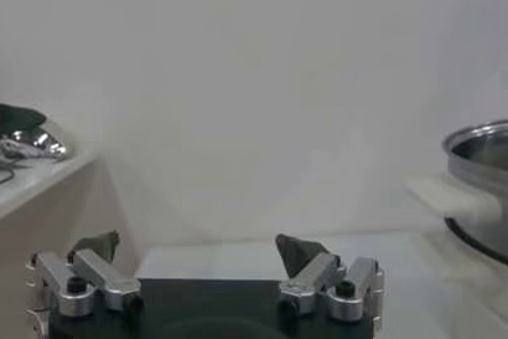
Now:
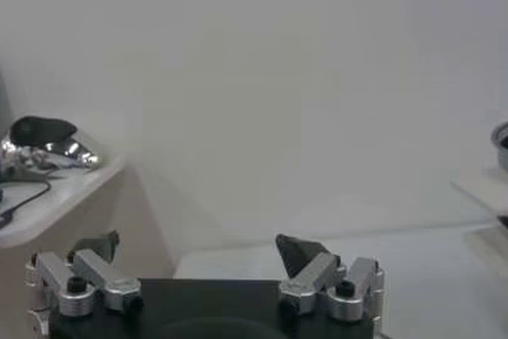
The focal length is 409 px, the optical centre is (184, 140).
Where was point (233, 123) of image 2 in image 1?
[204, 120]
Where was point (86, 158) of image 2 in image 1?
[54, 148]
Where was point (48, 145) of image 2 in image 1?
[17, 134]
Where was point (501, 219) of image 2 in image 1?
[447, 222]
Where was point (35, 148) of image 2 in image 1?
[3, 136]
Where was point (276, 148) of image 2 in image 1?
[245, 147]
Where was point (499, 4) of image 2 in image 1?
[465, 16]
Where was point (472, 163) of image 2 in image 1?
[433, 170]
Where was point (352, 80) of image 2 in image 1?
[322, 83]
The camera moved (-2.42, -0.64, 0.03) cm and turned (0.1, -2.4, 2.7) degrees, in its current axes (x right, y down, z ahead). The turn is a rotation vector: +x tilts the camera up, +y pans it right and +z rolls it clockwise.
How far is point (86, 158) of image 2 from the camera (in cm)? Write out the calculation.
In image 1: (54, 148)
Lens distortion: small
Without the rotation = (54, 148) rotated by (-0.1, 2.4, -2.7) degrees = (73, 154)
Shift in x = 73 - 86 = -13 px
Pixels from centre = 73 - 184 = -111 px
Depth = (focal length × move right - pixels from centre × move ahead) / shift = (409 × (-2.42) - (-111) × 0.03) / (-13) = (-989.78 - (-3.33)) / (-13) = -986.45 / (-13) = 75.9 cm
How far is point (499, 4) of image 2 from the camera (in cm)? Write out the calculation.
In image 1: (465, 16)
Lens distortion: too large to triangulate
Estimated depth ≈ 61.5 cm
